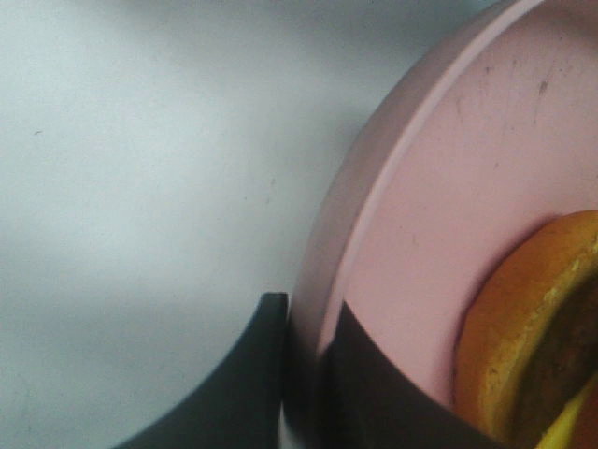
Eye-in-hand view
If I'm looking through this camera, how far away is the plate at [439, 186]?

It's roughly 127 millimetres from the lens.

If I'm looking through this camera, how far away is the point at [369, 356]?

It's roughly 85 millimetres from the lens.

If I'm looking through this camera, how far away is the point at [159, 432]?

It's roughly 62 millimetres from the lens.

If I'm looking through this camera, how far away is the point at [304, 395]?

It's roughly 89 millimetres from the lens.

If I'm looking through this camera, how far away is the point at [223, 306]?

It's roughly 238 millimetres from the lens.

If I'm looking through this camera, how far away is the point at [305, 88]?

It's roughly 241 millimetres from the lens.

